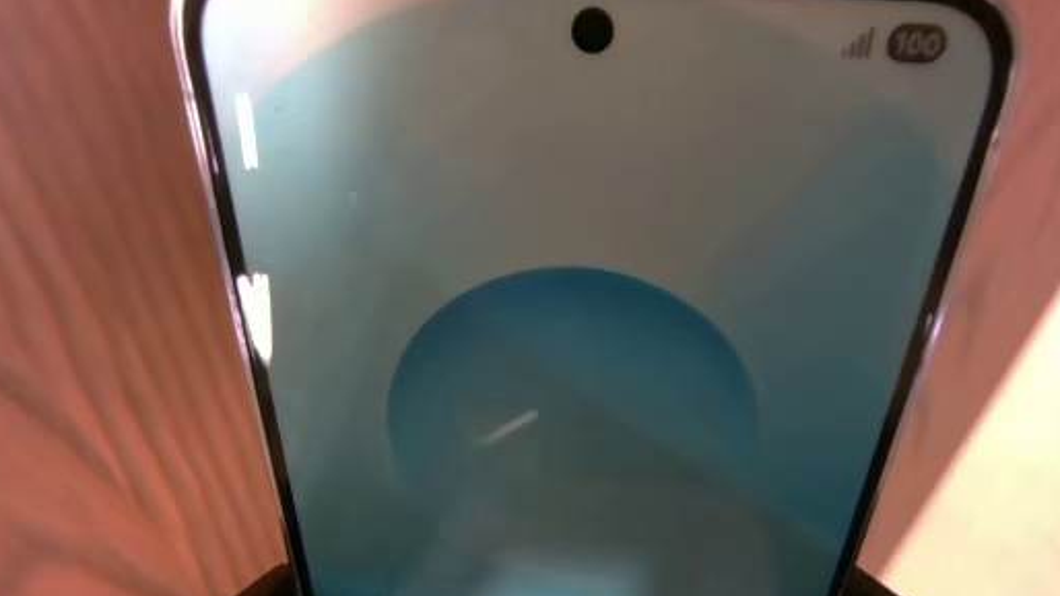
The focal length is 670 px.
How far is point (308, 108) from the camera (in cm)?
6.0
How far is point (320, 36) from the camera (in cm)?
5.7
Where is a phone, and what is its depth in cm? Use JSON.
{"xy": [592, 207], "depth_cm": 6.2}
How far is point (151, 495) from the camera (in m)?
0.241
